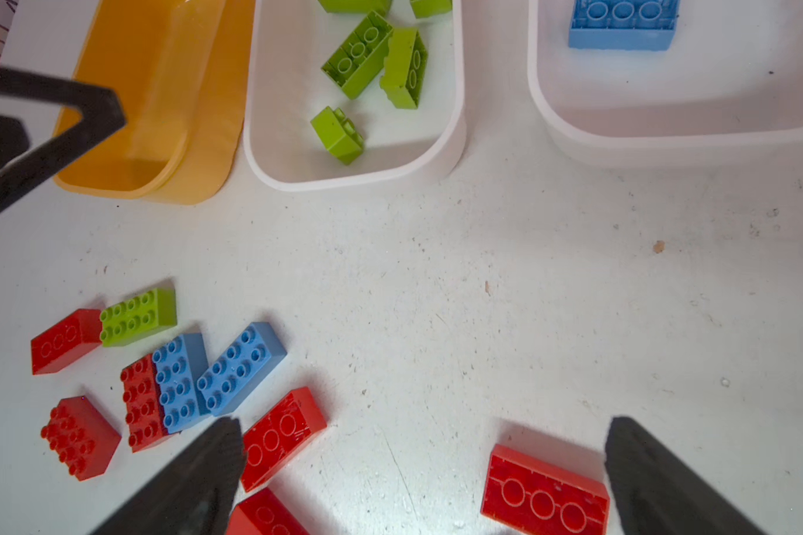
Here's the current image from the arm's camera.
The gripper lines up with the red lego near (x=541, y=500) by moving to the right.
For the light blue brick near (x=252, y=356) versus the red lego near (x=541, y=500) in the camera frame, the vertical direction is up.
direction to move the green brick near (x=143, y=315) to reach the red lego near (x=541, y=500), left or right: right
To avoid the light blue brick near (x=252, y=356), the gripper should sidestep right.
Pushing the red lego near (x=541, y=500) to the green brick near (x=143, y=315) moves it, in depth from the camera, farther
